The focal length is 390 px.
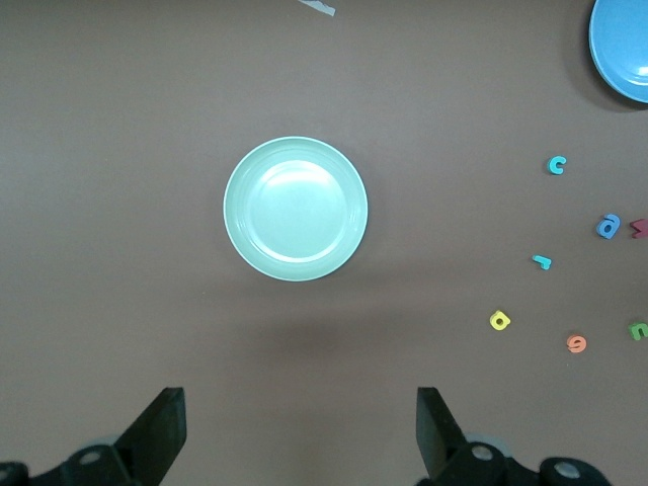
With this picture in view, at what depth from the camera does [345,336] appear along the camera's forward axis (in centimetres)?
58.5

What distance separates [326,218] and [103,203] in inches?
12.60

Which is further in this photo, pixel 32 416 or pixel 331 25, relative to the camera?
pixel 32 416

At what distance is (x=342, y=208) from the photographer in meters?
0.551

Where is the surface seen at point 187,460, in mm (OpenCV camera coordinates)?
(-219, 335, 612)

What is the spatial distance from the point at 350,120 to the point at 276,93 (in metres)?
0.108

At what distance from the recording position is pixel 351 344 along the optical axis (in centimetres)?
58.7

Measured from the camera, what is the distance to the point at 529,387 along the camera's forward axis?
59.6 centimetres

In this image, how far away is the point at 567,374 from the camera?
59.4cm

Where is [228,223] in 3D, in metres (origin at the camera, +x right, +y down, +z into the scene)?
(-0.136, -0.033, 0.540)

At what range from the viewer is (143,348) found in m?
0.588

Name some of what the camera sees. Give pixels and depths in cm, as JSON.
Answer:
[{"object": "green plate", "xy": [296, 209], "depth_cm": 55.2}]

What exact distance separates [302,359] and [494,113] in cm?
44.9

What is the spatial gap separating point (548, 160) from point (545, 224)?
90 millimetres

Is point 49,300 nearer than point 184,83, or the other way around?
point 184,83

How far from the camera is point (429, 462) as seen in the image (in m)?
0.129

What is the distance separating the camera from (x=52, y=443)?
60.8cm
